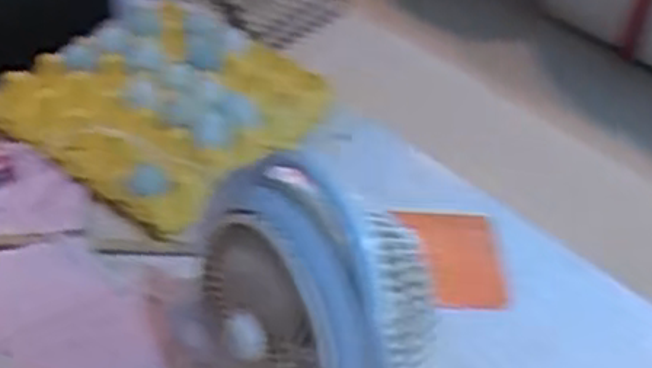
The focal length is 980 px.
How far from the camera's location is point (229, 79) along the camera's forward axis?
1089 millimetres

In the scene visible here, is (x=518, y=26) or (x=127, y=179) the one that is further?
(x=518, y=26)

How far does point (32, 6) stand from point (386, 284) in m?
0.575

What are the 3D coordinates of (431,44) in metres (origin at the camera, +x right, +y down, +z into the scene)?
(0.278, -0.369, 2.587)

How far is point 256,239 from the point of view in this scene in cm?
69.9

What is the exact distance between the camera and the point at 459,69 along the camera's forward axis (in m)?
2.496

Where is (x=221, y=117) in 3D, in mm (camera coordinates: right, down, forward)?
(-108, -69, 1015)

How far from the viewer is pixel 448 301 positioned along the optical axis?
0.957 meters

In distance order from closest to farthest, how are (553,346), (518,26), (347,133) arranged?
(553,346) → (347,133) → (518,26)

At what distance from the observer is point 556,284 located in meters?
0.986

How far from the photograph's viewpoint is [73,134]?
3.308 ft

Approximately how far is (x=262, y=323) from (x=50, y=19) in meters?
0.521

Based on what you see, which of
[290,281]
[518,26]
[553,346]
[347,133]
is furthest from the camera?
[518,26]

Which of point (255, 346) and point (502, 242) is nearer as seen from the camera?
point (255, 346)

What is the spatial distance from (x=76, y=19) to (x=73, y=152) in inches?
7.03

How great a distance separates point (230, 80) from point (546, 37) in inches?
67.67

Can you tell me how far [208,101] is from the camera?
1.033 metres

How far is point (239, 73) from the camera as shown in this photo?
3.574 feet

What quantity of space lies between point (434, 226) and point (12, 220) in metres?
0.427

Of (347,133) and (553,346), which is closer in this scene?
(553,346)

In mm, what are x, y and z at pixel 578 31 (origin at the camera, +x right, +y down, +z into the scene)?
(693, -420, 2694)

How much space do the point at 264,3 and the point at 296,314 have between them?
131.7cm

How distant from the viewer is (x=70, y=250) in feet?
3.095
